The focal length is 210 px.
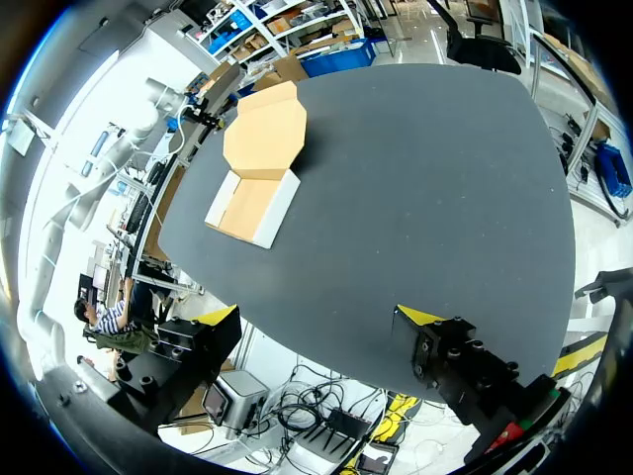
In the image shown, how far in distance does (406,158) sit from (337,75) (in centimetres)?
41.4

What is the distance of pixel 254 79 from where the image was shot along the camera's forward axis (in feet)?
7.306

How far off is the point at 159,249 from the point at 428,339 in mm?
1842

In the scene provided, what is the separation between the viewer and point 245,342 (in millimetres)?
1152

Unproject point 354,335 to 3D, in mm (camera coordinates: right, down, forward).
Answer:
(46, 126, 246)

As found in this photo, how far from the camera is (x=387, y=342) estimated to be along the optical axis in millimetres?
224

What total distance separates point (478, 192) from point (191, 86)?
12.668ft

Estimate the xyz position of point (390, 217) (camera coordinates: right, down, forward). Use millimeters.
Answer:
(100, -29, 279)

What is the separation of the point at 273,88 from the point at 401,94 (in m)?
0.270

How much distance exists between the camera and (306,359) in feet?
3.024

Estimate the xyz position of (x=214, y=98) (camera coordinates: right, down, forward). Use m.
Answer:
(-1.123, -1.496, 1.655)

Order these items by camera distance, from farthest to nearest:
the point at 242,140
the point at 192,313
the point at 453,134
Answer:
the point at 192,313
the point at 242,140
the point at 453,134

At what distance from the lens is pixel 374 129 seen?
0.345m

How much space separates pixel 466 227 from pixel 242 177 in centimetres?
47.4

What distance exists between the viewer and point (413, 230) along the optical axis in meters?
0.257

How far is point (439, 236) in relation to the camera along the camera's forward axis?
0.238m

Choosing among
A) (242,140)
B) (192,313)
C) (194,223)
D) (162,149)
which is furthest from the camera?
(162,149)

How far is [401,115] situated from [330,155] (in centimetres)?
16.4

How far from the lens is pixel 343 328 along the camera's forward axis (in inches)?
10.09

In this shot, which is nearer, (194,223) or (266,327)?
(266,327)

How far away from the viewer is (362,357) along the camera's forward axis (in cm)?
23.1

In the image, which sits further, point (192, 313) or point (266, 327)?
point (192, 313)

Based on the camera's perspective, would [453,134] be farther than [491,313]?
Yes
